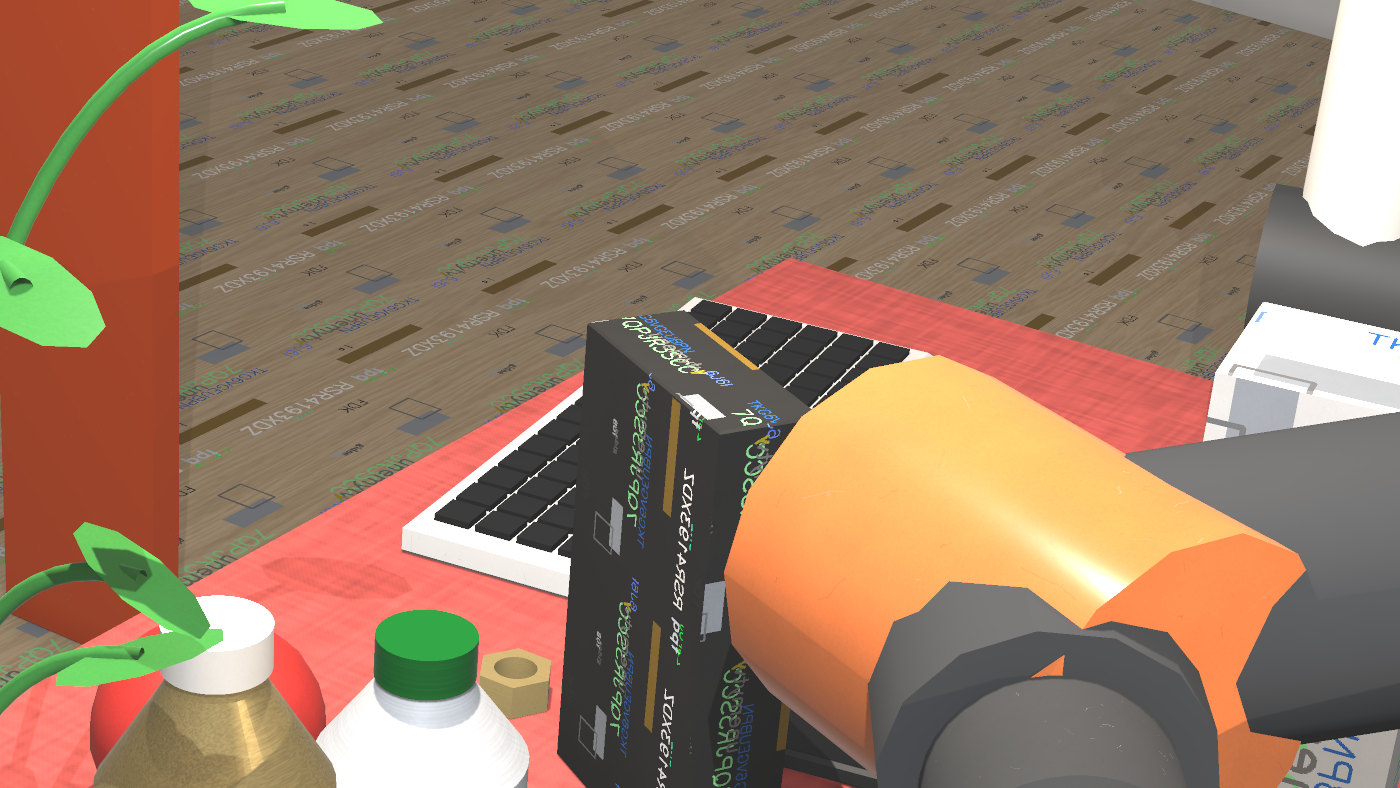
How distant is the nut at 516,682 from the box at 666,561, in millimetres? Reply in plain English. -> Approximately 139 millimetres.
The nut at 516,682: less than 400 millimetres from camera? -> no
At what distance from the camera does the box at 666,561 appear, in millimetres? Reply in plain English. -> About 843 millimetres from the camera.
